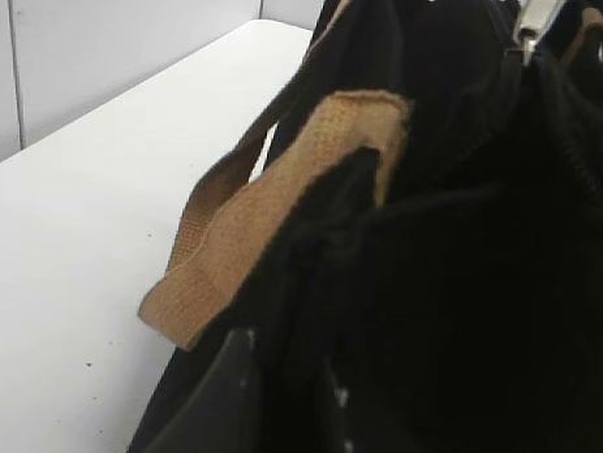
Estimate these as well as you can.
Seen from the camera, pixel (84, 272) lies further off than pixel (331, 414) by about 0.356 m.
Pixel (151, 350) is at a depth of 0.402 m.
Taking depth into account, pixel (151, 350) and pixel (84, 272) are 0.084 m apart.
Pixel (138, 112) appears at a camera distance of 0.644 m.
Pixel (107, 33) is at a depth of 0.640 m.
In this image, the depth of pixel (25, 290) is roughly 0.417 m.
